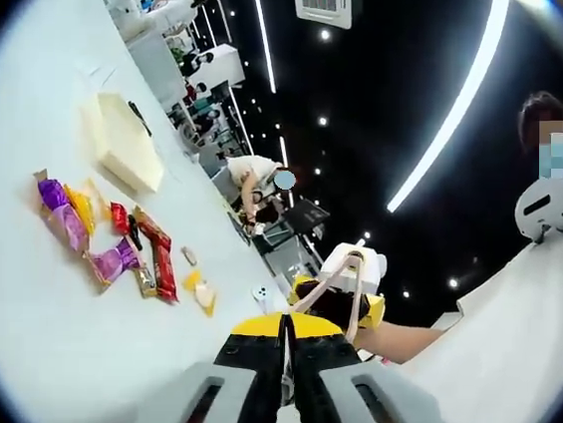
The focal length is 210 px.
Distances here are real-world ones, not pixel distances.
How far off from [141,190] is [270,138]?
19.250 feet

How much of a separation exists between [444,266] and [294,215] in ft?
8.68

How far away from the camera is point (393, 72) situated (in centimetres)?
188.0

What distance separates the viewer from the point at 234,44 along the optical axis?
13.998 ft

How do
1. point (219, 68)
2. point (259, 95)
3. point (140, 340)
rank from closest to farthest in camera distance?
point (140, 340) < point (219, 68) < point (259, 95)

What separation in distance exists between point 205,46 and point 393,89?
4957 mm

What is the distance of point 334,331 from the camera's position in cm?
7.9

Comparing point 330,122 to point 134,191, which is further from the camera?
point 330,122

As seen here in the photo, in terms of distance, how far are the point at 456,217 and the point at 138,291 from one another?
3.12 meters

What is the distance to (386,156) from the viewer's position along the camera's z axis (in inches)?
113.89

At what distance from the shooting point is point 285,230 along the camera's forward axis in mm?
2237

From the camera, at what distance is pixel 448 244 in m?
2.36

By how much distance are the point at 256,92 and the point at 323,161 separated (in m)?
2.87

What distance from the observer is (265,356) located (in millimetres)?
64

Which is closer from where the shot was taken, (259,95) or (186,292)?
(186,292)

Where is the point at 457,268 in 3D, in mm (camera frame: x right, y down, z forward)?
(2712, 870, 2303)

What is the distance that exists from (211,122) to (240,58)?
2202mm

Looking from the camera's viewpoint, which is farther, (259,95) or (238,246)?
(259,95)

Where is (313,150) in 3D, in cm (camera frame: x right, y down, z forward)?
(74.2, -142.9, 473.7)

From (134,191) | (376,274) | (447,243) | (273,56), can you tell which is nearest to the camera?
(376,274)

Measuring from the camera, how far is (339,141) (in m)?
3.75

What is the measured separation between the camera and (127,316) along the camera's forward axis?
0.14m

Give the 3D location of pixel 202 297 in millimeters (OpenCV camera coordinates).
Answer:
(-128, 140, 306)
